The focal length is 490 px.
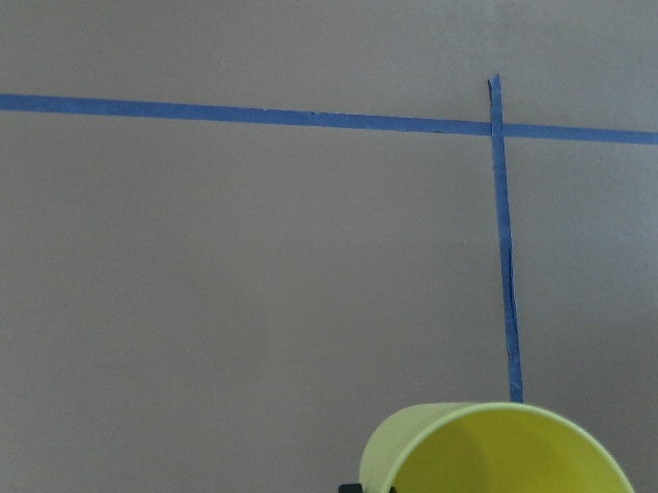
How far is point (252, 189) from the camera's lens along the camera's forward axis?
1.011 ft

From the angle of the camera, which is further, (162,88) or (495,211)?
(495,211)

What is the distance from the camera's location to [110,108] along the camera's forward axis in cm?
29.5

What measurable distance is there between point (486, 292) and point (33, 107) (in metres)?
0.306

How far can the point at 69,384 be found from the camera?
0.274 m

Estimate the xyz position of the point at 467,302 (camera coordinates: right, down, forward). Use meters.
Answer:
(0.094, 0.038, 0.332)

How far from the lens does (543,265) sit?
1.141ft

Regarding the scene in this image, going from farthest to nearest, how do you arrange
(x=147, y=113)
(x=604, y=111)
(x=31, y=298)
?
1. (x=604, y=111)
2. (x=147, y=113)
3. (x=31, y=298)

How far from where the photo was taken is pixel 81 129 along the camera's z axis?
11.41 inches

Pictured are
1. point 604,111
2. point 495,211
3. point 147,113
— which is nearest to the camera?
point 147,113

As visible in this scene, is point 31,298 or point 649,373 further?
point 649,373

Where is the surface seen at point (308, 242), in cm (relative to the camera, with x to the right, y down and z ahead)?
(-1.3, -0.3, 31.2)

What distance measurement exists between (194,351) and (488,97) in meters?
0.265

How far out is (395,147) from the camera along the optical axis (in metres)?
0.333

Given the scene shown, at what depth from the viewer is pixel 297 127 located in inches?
12.56

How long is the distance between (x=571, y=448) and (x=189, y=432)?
0.664 ft

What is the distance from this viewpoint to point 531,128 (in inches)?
14.08

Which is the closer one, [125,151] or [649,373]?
[125,151]

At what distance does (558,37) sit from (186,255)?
0.318m

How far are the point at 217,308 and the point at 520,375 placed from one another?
0.209 meters

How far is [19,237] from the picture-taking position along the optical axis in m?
0.276

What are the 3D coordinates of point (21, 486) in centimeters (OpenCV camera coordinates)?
(-16.6, 13.0, 26.3)

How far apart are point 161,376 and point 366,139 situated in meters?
0.197
